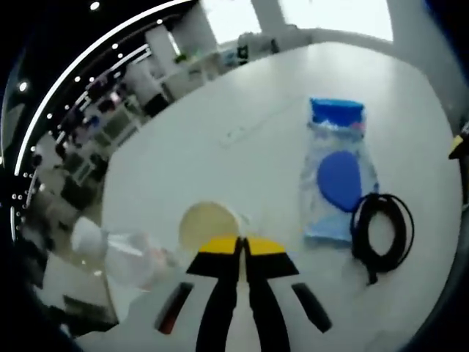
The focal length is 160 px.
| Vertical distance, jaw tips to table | 9 cm. |
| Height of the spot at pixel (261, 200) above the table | 0 cm. |
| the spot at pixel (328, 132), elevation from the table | 2 cm. |
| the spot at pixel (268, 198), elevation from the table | 0 cm. |
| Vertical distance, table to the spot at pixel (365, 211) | 2 cm. |
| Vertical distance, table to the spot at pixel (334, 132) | 2 cm. |
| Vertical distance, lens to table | 21 cm. |
